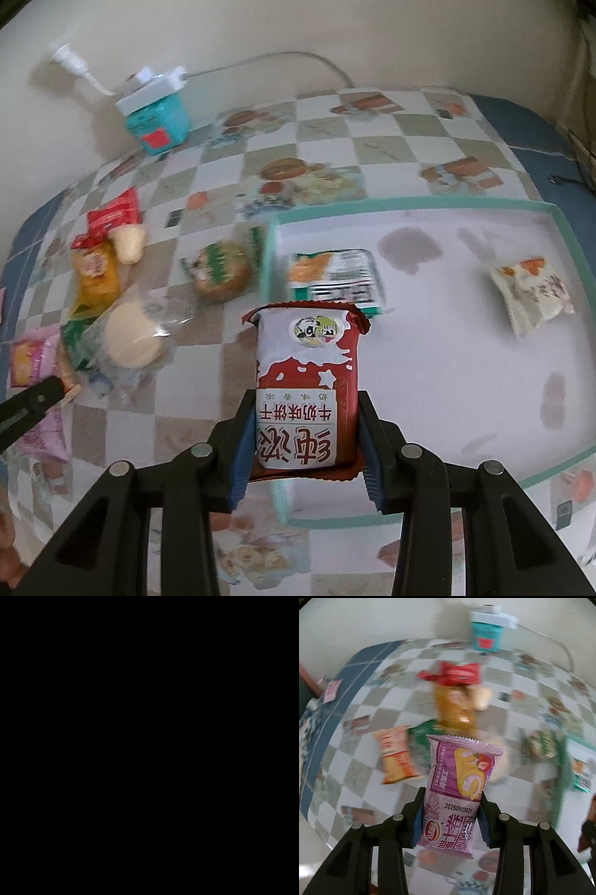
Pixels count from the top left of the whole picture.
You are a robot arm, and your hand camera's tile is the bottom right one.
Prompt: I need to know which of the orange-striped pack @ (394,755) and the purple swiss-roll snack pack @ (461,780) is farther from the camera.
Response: The orange-striped pack.

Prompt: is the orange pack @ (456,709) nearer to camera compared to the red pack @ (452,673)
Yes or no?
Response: Yes.

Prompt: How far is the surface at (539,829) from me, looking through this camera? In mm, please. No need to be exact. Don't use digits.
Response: Fifty-eight millimetres.

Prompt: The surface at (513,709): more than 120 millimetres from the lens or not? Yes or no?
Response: Yes.

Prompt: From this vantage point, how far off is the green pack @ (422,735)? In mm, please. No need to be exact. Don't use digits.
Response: Two hundred seven millimetres.

